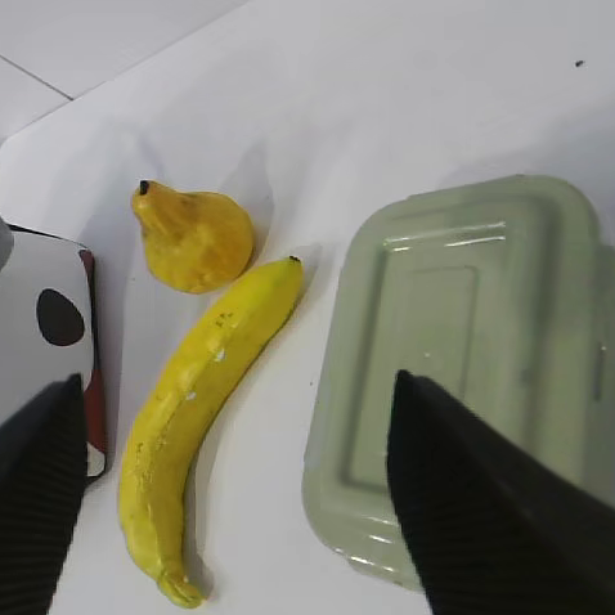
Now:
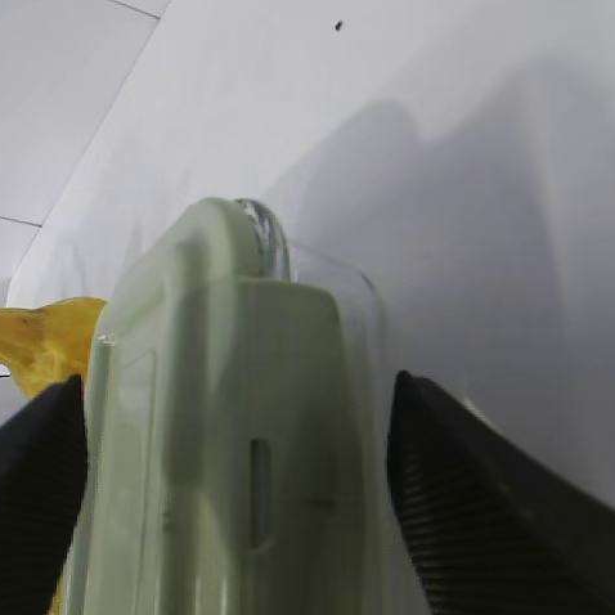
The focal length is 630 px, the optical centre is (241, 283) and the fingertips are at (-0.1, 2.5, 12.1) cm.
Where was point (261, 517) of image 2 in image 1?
[600, 385]
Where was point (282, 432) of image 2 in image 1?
[609, 340]
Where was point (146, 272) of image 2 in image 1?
[450, 206]
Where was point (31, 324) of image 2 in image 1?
[188, 207]
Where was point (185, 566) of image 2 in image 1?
[536, 405]
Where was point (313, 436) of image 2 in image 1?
out of view
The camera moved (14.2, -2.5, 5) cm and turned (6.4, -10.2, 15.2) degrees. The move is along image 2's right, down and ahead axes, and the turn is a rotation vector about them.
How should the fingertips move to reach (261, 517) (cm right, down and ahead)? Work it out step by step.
In image 1: (600, 385)
Lens distortion: small
With the camera's turn undone = (600, 385) rotated by (-6.4, 10.2, -15.2) degrees = (802, 347)
Parallax in x = 802 − 261 = 541 px
Pixels from centre = 802 − 241 = 561 px
Depth = (focal length × move right − pixels from centre × move ahead) / parallax = (630 × 14.2 − 561 × 5) / 541 = (8946 − 2805) / 541 = 6141 / 541 = 11.4 cm
Right of the camera = (x − centre x) × depth / focal length = (261 − 241) × 11.4 / 630 = 0.4 cm
Down from the camera = (y − centre y) × depth / focal length = (517 − 283) × 11.4 / 630 = 4.2 cm
From the fingertips = (right, down, depth) − fingertips = (0.4, 4.2, 11.4) − (-0.1, 2.5, 12.1) = (0.5, 1.7, -0.7) cm
Between the fingers? maybe
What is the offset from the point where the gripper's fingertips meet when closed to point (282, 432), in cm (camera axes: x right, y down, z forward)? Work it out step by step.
In image 1: (609, 340)
Lens distortion: small
With the camera's turn undone = (609, 340) rotated by (-6.4, 10.2, -15.2) degrees = (794, 294)
Parallax in x = 794 − 282 = 512 px
Pixels from centre = 794 − 241 = 553 px
Depth = (focal length × move right − pixels from centre × move ahead) / parallax = (630 × 14.2 − 553 × 5) / 512 = (8946 − 2765) / 512 = 6181 / 512 = 12.1 cm
Right of the camera = (x − centre x) × depth / focal length = (282 − 241) × 12.1 / 630 = 0.8 cm
Down from the camera = (y − centre y) × depth / focal length = (432 − 283) × 12.1 / 630 = 2.9 cm
From the fingertips = (right, down, depth) − fingertips = (0.8, 2.9, 12.1) − (-0.1, 2.5, 12.1) = (0.9, 0.4, 0.0) cm
Between the fingers? yes
